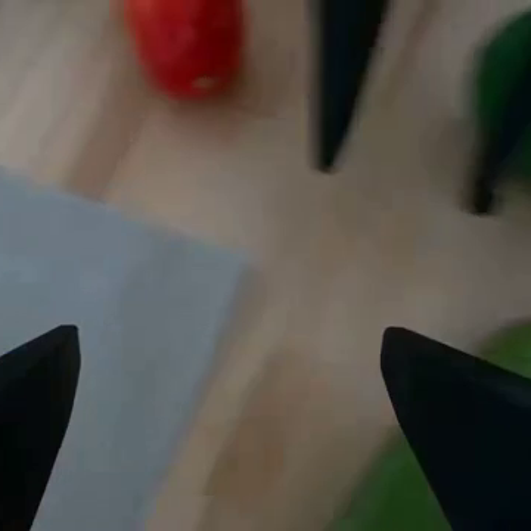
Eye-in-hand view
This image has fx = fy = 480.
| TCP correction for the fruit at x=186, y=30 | Left 15 millimetres, up 85 millimetres. |
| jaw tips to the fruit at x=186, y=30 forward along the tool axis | 152 millimetres. |
